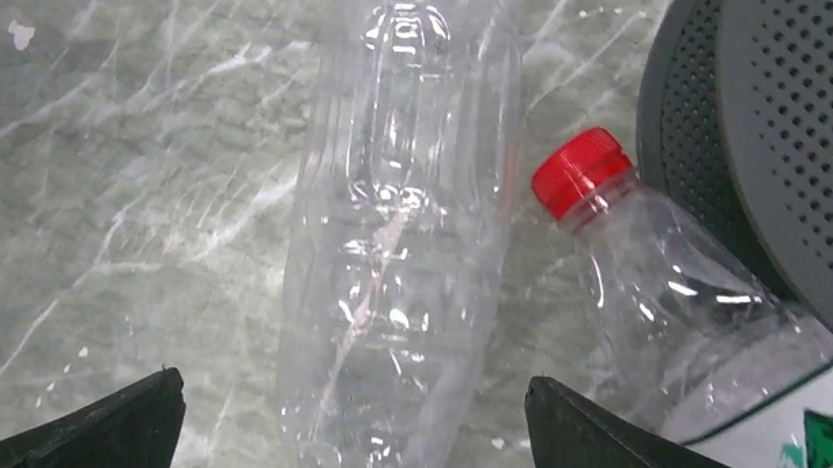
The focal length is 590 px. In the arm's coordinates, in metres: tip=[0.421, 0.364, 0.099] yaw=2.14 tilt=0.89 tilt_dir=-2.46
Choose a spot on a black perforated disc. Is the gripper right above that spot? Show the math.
Black perforated disc: pixel (830, 49)
Going straight down, the gripper lands at: (388, 361)
Offset right in the picture ~ 0.125 m
Offset up in the picture ~ 0.090 m
Picture right, in the arm's axes = (cos(yaw), sin(yaw)) = (cos(2.14), sin(2.14)) = (-0.539, 0.842)
Picture up, in the arm's axes = (-sin(yaw), cos(yaw)) = (-0.842, -0.539)
Move = offset right * picture right + offset up * picture up = 0.125 * (-0.539, 0.842) + 0.090 * (-0.842, -0.539) = (-0.143, 0.057) m
Target = tip + move = (0.421, 0.364) + (-0.143, 0.057) = (0.278, 0.421) m
Distance to move = sqrt((-0.143)**2 + 0.057**2) = 0.154 m
Lined up (within 0.02 m)? 0.154 >= 0.02, so no
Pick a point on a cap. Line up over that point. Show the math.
Cap: pixel (590, 161)
Going straight down, the gripper lands at: (388, 361)
Offset right in the picture ~ 0.071 m
Offset up in the picture ~ 0.070 m
Picture right, in the arm's axes = (cos(yaw), sin(yaw)) = (cos(2.14), sin(2.14)) = (-0.539, 0.842)
Picture up, in the arm's axes = (-sin(yaw), cos(yaw)) = (-0.842, -0.539)
Move = offset right * picture right + offset up * picture up = 0.071 * (-0.539, 0.842) + 0.070 * (-0.842, -0.539) = (-0.097, 0.022) m
Target = tip + move = (0.421, 0.364) + (-0.097, 0.022) = (0.324, 0.386) m
Distance to move = sqrt((-0.097)**2 + 0.022**2) = 0.099 m
Lined up to begin with (within 0.02 m)? 0.099 >= 0.02, so no
